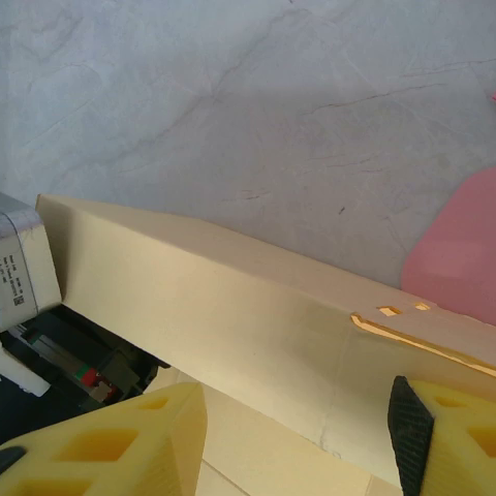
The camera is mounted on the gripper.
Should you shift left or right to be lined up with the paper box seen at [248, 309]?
left
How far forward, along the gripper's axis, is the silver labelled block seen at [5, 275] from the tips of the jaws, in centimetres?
5.0 cm
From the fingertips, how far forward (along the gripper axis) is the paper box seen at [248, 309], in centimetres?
2.9 cm
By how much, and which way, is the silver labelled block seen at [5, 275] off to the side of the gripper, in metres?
left by 0.100 m
